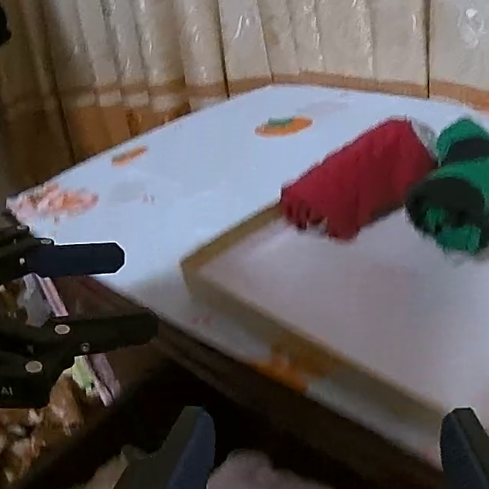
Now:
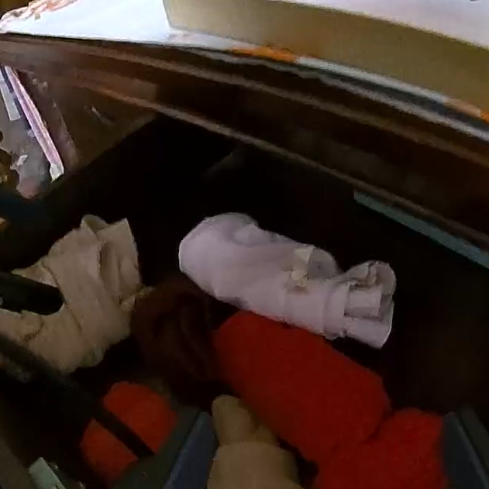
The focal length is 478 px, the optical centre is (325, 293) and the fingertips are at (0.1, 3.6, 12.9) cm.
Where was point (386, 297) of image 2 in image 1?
out of view
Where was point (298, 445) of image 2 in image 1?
out of view
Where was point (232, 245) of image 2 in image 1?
[252, 486]
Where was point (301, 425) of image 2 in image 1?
out of view
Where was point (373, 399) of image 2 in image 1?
out of view
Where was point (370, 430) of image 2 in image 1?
out of view
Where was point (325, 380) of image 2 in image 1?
out of view
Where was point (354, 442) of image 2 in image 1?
out of view
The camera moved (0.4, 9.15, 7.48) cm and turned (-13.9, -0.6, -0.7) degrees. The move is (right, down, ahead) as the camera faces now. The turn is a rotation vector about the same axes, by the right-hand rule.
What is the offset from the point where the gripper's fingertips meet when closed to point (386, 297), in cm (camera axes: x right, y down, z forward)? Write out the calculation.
Match in image 1: out of view, so can't triangulate
Depth by eye ≈ 27.5 cm
Right of the camera = (x - centre x) · depth / focal length = (386 - 325) · 27.5 / 478 = 3.5 cm
Down from the camera = (y - centre y) · depth / focal length = (297 - 293) · 27.5 / 478 = 0.2 cm
Offset = (right, down, depth) - fingertips = (3.5, 0.2, 27.5) - (0.1, 3.6, 12.9) = (3.4, -3.4, 14.6) cm
Between the fingers? no
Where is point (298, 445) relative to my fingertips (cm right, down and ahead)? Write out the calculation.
Match in image 1: out of view, so can't triangulate
Depth by eye ≈ 22.1 cm
Right of the camera ≈ -1.3 cm
Down from the camera ≈ 7.3 cm
Offset = (right, down, depth) - fingertips = (-1.3, 7.3, 22.1) - (0.1, 3.6, 12.9) = (-1.4, 3.7, 9.2) cm
Between the fingers? no
